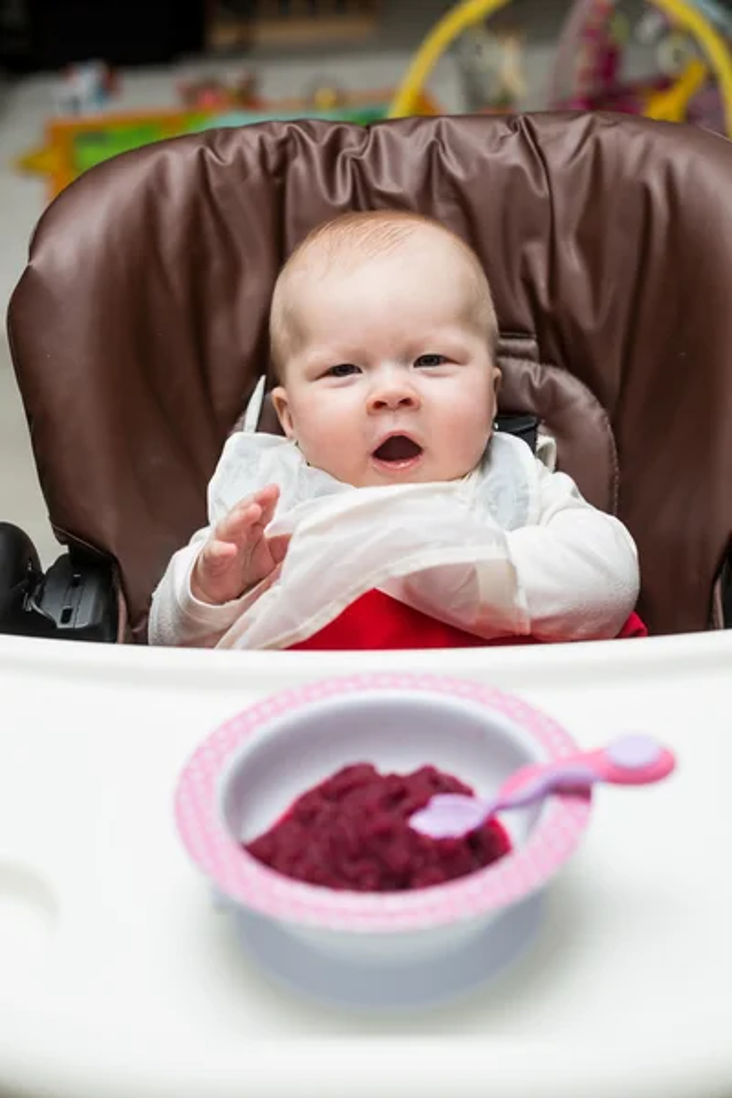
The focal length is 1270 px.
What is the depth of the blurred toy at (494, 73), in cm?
344.5
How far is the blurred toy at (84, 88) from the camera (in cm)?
372.9
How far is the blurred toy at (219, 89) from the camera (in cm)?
361.0
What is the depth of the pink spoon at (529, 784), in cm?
53.6
